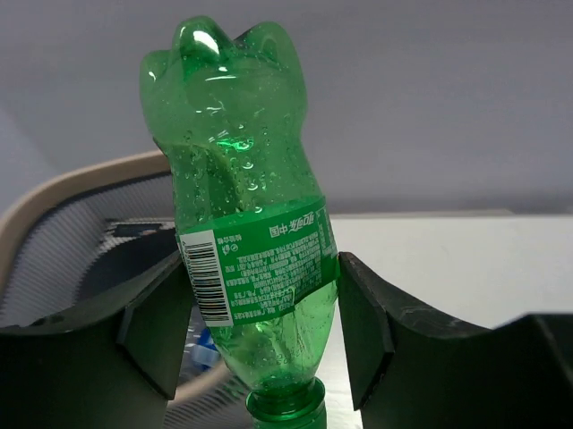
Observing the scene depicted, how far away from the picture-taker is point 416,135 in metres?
0.548

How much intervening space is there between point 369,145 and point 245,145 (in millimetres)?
485

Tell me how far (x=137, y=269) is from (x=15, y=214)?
0.514ft

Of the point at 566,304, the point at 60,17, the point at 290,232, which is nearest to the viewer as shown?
the point at 290,232

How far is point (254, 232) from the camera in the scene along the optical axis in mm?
113

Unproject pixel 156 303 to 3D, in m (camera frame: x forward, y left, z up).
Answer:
(0.088, 0.031, -0.021)

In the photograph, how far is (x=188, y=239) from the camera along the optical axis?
120mm

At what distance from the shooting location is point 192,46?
0.118 metres

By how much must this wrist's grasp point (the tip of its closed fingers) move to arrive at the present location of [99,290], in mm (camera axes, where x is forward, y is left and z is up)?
(286, 219, -75)

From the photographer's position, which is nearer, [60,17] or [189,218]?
[189,218]

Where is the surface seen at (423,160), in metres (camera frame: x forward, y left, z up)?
(0.586, -0.240, 0.096)

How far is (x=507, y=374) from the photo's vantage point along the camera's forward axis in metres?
0.030

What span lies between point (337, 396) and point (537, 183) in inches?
27.29

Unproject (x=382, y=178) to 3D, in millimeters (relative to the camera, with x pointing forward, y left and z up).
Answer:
(624, -183, 70)

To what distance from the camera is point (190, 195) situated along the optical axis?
0.122 meters

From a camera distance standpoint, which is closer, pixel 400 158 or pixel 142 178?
pixel 142 178

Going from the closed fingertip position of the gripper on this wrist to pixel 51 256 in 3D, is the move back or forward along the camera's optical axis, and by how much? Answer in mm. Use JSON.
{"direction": "forward", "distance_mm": 236}

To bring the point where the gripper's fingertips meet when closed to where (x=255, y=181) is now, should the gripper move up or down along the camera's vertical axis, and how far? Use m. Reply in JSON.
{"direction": "up", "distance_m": 0.029}

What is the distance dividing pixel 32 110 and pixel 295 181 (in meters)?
0.613

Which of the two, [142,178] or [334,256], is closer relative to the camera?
[334,256]

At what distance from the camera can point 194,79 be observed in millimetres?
118

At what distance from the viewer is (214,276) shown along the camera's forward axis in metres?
0.117

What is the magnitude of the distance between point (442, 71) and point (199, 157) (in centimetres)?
45.6

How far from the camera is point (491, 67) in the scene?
0.455m

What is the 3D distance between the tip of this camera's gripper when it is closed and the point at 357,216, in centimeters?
54.1

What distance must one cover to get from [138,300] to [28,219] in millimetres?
355

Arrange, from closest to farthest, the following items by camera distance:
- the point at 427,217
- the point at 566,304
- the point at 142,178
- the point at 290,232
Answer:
the point at 290,232 < the point at 142,178 < the point at 566,304 < the point at 427,217
